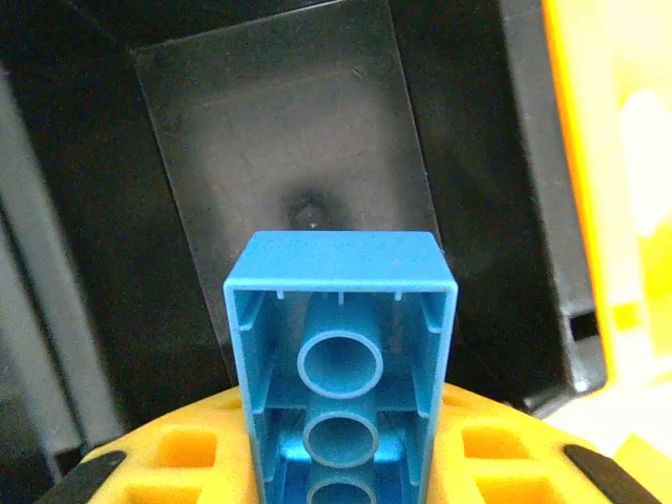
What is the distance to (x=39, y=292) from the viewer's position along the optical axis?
0.088 meters

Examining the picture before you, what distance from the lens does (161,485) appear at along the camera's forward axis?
56 millimetres

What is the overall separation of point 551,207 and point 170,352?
0.112 metres

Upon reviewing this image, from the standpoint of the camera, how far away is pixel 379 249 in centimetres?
6.9

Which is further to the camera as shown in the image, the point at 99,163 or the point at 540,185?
the point at 99,163

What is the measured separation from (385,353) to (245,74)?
12.0cm

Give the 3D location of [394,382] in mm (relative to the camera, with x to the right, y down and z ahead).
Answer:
(11, 25, 78)

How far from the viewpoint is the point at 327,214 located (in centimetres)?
16.2

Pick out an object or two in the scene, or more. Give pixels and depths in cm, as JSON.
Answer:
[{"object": "yellow bin", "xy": [620, 158], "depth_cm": 8.8}, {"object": "blue brick", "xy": [341, 358], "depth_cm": 7.5}]

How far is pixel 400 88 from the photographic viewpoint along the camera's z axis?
0.157 m

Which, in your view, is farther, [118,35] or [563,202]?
[118,35]

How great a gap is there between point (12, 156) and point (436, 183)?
125 millimetres

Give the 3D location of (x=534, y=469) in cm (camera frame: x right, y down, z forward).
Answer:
(2.8, 3.1, 5.7)

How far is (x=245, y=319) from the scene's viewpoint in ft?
0.209

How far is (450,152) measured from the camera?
132mm

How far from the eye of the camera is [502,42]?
0.288 feet

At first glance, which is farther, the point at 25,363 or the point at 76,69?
the point at 76,69

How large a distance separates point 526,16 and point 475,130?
0.103ft
